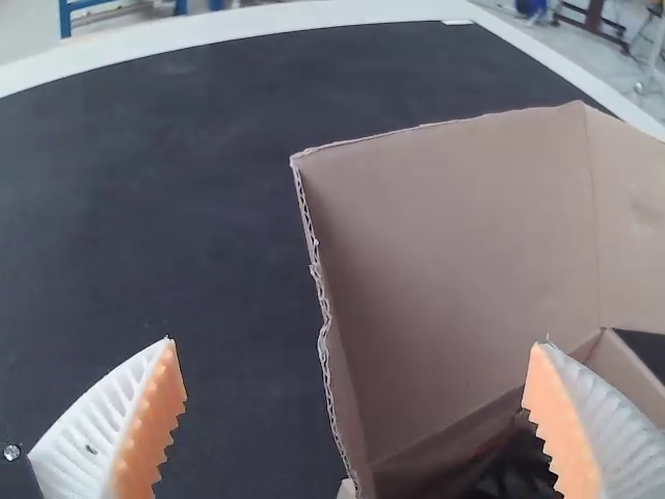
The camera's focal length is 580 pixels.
<question>Seen from the camera, which is farther off, pixel x=102, y=332 or pixel x=147, y=165?
1. pixel x=147, y=165
2. pixel x=102, y=332</question>
<answer>1</answer>
<question>Which is further off, pixel x=151, y=303 or pixel x=551, y=291?
1. pixel x=551, y=291
2. pixel x=151, y=303</question>
<answer>2</answer>
<question>What's the z-distance of pixel x=395, y=33 from the camera?
1. 49.5 cm
2. 80.0 cm</question>
<answer>2</answer>
<question>Check whether the distance from the camera to pixel x=130, y=282 exceeds 81 cm.
1. No
2. Yes</question>
<answer>1</answer>
<question>Looking at this photo, what's the depth of pixel x=624, y=36?
1. 366.6 cm
2. 185.8 cm
3. 47.7 cm
4. 94.2 cm</question>
<answer>1</answer>
<question>How far is pixel x=624, y=36 away from pixel x=551, y=291?
1. 429.3 cm
2. 252.5 cm
3. 730.1 cm
4. 148.5 cm</question>
<answer>1</answer>
<question>How much distance lies between pixel x=130, y=282 and pixel x=151, y=303, point to point?
1. 1.5 cm
2. 2.7 cm</question>
<answer>2</answer>
<question>How far apart are pixel x=395, y=33 and pixel x=102, y=332 in real space, point to point?
1. 45.0 cm
2. 63.6 cm</question>
<answer>2</answer>
